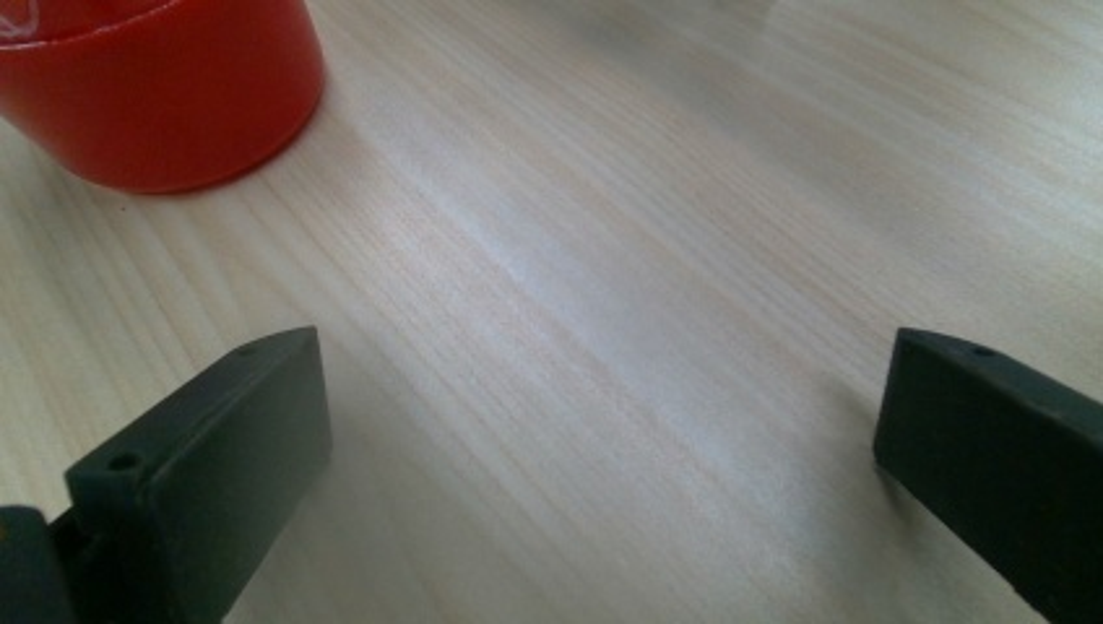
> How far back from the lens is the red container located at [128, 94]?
9.8 cm.
